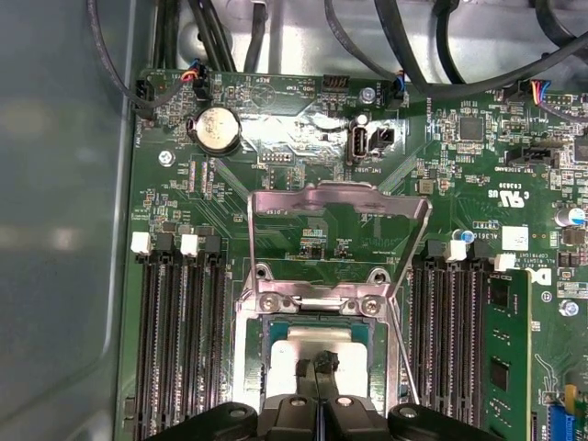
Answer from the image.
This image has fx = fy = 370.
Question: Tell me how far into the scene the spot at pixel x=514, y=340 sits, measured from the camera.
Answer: 147 millimeters, roughly.

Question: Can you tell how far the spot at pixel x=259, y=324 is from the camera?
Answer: The camera is 167 millimeters from the spot at pixel x=259, y=324.

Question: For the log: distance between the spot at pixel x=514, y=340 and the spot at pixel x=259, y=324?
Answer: Looks like 107 millimeters.

